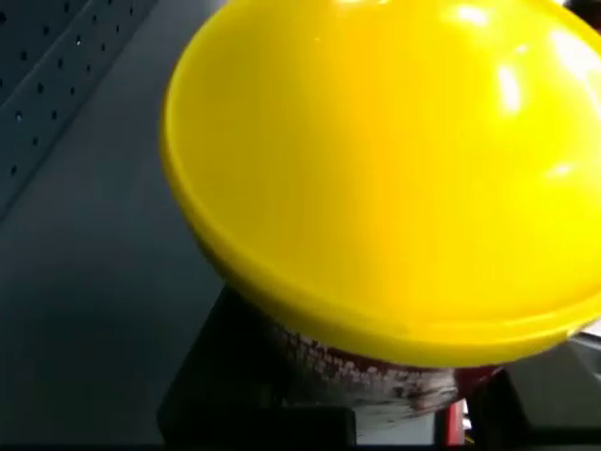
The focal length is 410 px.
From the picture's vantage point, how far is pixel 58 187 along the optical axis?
29.2 centimetres

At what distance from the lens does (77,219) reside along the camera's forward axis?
0.28 metres

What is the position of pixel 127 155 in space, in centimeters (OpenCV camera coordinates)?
(-12.5, -5.0, 31.0)

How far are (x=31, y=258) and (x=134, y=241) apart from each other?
5.9 centimetres

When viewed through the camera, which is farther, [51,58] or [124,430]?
[51,58]

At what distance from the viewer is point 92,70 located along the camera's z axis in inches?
13.32

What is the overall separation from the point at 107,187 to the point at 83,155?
0.04 meters

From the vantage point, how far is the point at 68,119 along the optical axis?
320 mm

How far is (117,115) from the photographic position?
12.92 inches

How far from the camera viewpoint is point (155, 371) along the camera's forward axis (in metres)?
0.23

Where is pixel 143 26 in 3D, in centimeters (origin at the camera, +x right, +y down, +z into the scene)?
(-14.1, -18.0, 38.6)

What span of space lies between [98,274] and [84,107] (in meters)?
0.15

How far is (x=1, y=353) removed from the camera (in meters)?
0.23

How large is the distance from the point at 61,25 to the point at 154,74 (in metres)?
0.07

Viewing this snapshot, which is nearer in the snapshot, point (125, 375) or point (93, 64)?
point (125, 375)

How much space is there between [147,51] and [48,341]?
0.25 metres

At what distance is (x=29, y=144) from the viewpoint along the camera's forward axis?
289mm

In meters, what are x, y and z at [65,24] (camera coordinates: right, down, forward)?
(-0.162, -0.140, 0.301)

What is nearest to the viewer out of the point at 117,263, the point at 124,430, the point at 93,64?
the point at 124,430

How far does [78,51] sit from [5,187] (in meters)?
0.12

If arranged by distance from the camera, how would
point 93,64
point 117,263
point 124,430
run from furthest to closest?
point 93,64 > point 117,263 > point 124,430

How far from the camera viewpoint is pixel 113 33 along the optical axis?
35.4 centimetres

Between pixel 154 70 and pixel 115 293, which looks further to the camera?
pixel 154 70
